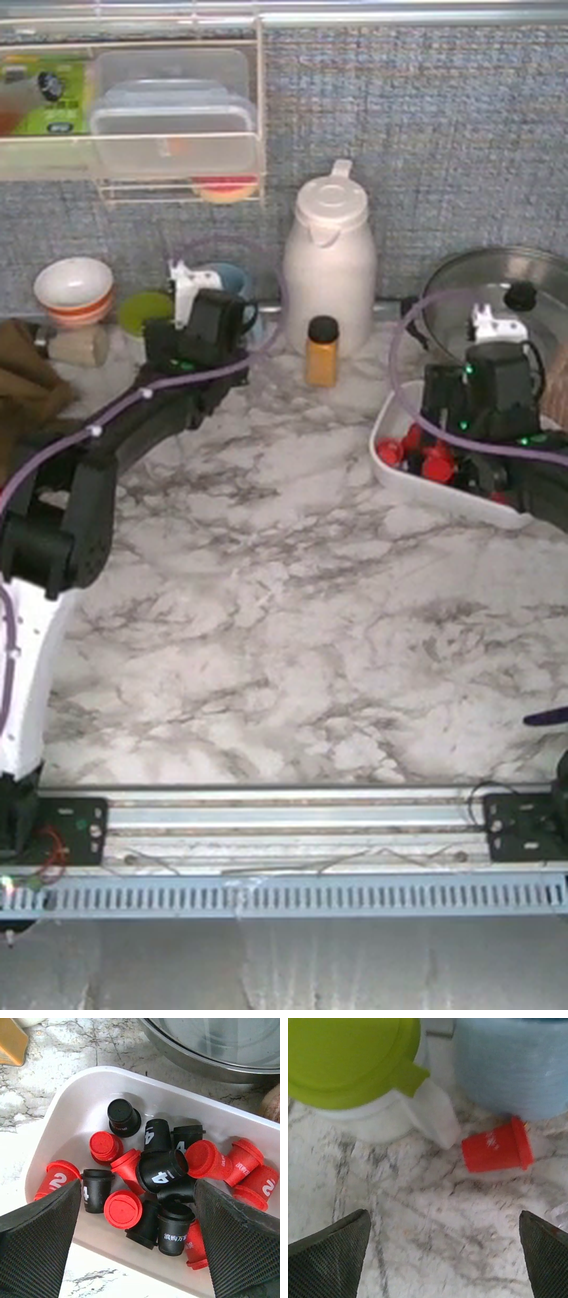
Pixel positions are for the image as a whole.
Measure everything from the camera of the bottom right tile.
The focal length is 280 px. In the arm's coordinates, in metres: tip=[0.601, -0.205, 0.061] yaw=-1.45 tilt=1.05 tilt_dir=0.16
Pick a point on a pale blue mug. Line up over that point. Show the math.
Pale blue mug: pixel (541, 1058)
Where the gripper would land: (442, 1220)
Error right in the picture ≈ 0.053 m
Error up in the picture ≈ 0.074 m
Picture right, in the arm's axes = (cos(yaw), sin(yaw)) = (cos(-1.45), sin(-1.45)) = (0.121, -0.993)
Picture up, in the arm's axes = (-sin(yaw), cos(yaw)) = (0.993, 0.121)
Move = error right · picture right + error up · picture up = 0.053 · (0.121, -0.993) + 0.074 · (0.993, 0.121) = (0.080, -0.044) m
Target = tip + move = (0.601, -0.205) + (0.080, -0.044) = (0.681, -0.249) m
Length of the move = √(0.080² + (-0.044)²) = 0.091 m
Lined up before the move (within 0.02 m)? 0.091 ≥ 0.02, so no
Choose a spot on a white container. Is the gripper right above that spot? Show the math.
White container: pixel (381, 1116)
Where the gripper would land: (442, 1220)
Error right in the picture ≈ -0.032 m
Error up in the picture ≈ 0.057 m
Picture right, in the arm's axes = (cos(yaw), sin(yaw)) = (cos(-1.45), sin(-1.45)) = (0.121, -0.993)
Picture up, in the arm's axes = (-sin(yaw), cos(yaw)) = (0.993, 0.121)
Move = error right · picture right + error up · picture up = -0.032 · (0.121, -0.993) + 0.057 · (0.993, 0.121) = (0.053, 0.039) m
Target = tip + move = (0.601, -0.205) + (0.053, 0.039) = (0.654, -0.166) m
Length of the move = √(0.053² + 0.039²) = 0.066 m
Lined up (within 0.02 m)? 0.066 ≥ 0.02, so no
